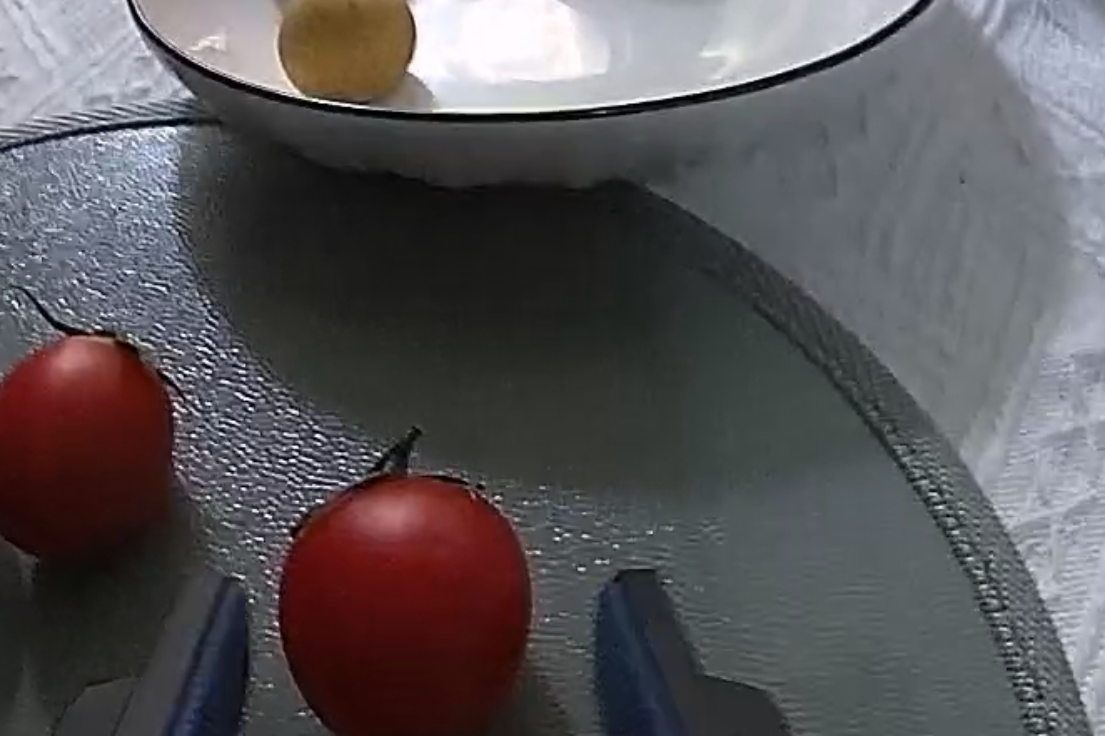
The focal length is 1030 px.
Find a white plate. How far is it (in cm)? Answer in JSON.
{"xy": [621, 37], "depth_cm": 19.9}
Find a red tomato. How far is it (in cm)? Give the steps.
Pixel: (75, 429)
Edge pixels: (73, 334), (73, 558)
Apparent size = 558 - 334 = 224 px
Real size ≈ 3.1 cm
Depth = focal length · real size / apparent size = 1030 · 3.1 / 224 = 14.3 cm
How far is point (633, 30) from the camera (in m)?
0.201
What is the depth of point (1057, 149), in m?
0.174
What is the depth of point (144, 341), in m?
0.173
